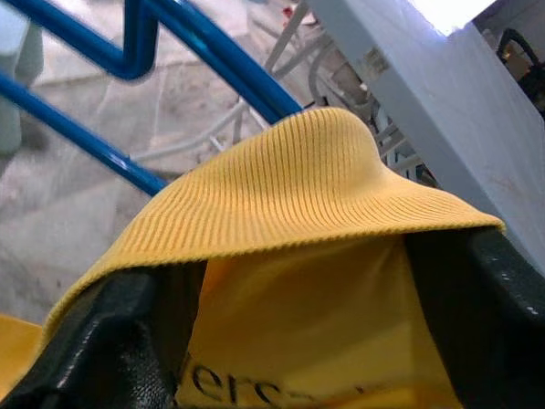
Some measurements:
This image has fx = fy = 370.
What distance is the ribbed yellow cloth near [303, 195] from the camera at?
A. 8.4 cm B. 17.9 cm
A
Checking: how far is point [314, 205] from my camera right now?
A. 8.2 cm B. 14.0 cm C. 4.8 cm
A
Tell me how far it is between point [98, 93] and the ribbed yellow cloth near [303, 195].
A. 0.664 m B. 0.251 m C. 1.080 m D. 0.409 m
C
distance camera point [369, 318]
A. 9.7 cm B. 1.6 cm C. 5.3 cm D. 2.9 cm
A
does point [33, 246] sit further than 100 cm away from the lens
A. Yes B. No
B
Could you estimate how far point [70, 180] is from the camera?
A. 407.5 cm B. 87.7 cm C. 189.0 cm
B
